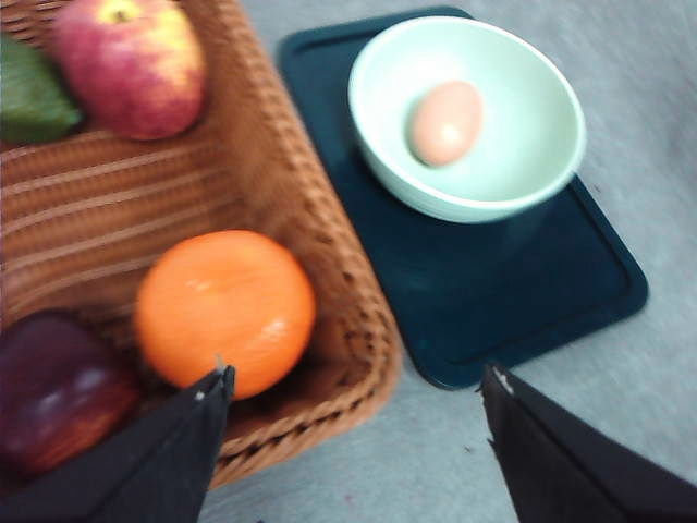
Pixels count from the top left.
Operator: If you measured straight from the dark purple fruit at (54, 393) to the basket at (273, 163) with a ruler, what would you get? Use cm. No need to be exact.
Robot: 15
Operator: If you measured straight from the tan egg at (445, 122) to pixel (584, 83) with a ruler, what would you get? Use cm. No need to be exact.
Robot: 16
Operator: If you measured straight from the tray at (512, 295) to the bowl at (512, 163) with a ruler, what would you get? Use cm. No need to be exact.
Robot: 9
